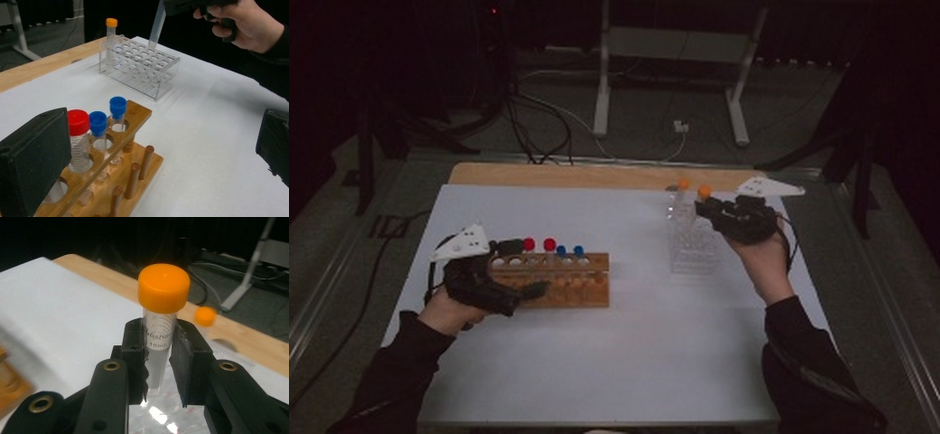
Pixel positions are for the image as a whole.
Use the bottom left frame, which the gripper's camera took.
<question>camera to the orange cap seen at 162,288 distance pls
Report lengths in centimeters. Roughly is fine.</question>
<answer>6 centimeters.</answer>
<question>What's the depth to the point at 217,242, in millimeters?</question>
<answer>1976 millimeters.</answer>
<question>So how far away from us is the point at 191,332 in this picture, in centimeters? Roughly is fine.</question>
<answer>9 centimeters.</answer>
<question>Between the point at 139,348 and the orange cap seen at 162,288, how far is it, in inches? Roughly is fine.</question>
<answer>1 inch.</answer>
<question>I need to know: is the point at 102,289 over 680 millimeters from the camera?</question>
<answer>No.</answer>
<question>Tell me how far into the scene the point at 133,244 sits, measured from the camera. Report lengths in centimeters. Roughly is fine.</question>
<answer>149 centimeters.</answer>
